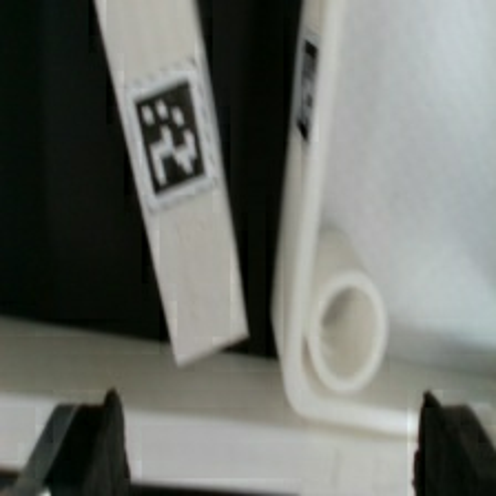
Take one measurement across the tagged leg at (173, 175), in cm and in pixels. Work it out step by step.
Actual size ~ 3.2 cm
Opposite edges: (135, 183), (222, 166)
Size in the image = sqrt((222 - 135)**2 + (183 - 166)**2) = 89 px
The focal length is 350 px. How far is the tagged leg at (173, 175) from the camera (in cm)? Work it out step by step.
Distance from the camera = focal length * actual size / size in the image = 350 * 3.2 / 89 = 12.6 cm
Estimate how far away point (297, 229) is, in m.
0.14
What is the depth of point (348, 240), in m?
0.17
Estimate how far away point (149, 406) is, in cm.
15.0
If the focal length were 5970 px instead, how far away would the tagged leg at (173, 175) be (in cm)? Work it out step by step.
Distance from the camera = focal length * actual size / size in the image = 5970 * 3.2 / 89 = 214.7 cm
